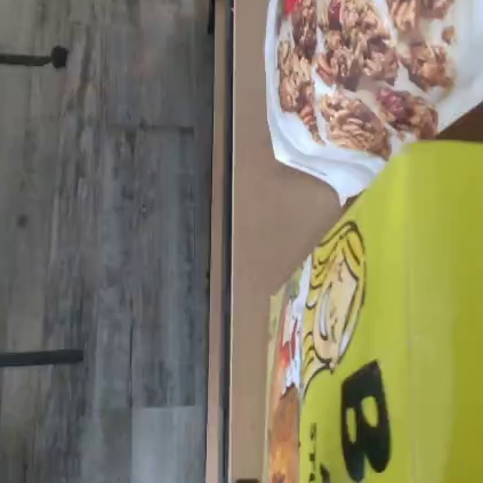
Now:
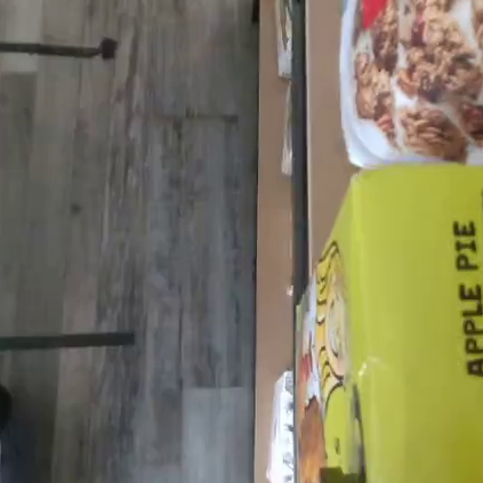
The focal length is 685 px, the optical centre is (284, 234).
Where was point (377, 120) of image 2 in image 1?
[299, 113]
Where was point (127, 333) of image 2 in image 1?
[75, 351]
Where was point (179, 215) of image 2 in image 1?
[132, 228]
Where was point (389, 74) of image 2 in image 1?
[309, 62]
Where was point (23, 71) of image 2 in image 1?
out of view
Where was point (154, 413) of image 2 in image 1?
[103, 434]
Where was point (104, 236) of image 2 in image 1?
[52, 250]
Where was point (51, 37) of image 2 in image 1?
[1, 45]
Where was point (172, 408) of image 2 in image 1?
[122, 428]
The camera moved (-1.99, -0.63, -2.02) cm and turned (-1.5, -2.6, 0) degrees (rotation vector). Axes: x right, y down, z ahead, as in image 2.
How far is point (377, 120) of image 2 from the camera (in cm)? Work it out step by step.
Same point in image 1: (299, 113)
Lens distortion: small
Corrected for the turn = (299, 113) rotated by (1.5, 2.6, 0) degrees = (330, 94)
Parallax in x = 330 - 377 = -47 px
Pixels from centre = 330 - 284 = 46 px
Depth = (focal length * move right - pixels from centre * move ahead) / parallax = (685 * (-1.99) - 46 * (-2.02)) / (-47) = (-1363.15 - (-92.92)) / (-47) = -1270.23 / (-47) = 27.0 cm
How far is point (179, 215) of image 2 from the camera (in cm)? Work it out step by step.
Same point in image 1: (132, 228)
Lens distortion: small
Corrected for the turn = (132, 228) rotated by (1.5, 2.6, 0) degrees = (164, 210)
Parallax in x = 164 - 179 = -15 px
Pixels from centre = 164 - 284 = -120 px
Depth = (focal length * move right - pixels from centre * move ahead) / parallax = (685 * (-1.99) - (-120) * (-2.02)) / (-15) = (-1363.15 - 242.4) / (-15) = -1605.55 / (-15) = 107.0 cm
